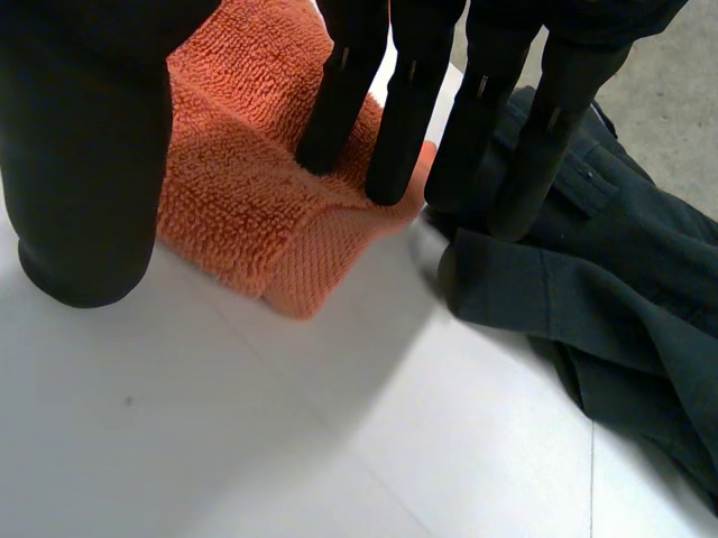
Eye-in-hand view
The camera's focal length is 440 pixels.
- Depth to the spot at x=660, y=397, please.
- approx. 6.6 inches
- Determine the distance from the spot at x=448, y=230 to the spot at x=553, y=254.
- approx. 1.8 inches
- Depth to the spot at x=247, y=229, please.
- approx. 4.4 inches
- Range to the spot at x=448, y=230?
- approx. 7.6 inches
- Quick one: depth of the spot at x=553, y=254?
- approx. 6.3 inches
